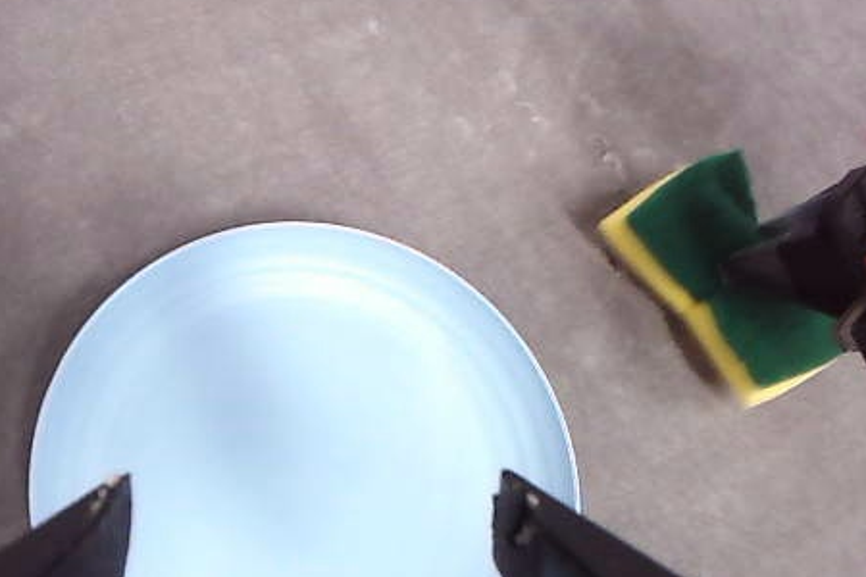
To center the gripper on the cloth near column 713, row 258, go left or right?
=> Right
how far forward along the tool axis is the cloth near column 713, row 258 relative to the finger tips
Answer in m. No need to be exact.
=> About 0.25 meters
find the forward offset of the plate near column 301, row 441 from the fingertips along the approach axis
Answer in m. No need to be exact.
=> About 0.19 meters
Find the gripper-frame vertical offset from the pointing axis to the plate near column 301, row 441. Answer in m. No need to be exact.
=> Down: 0.09 meters
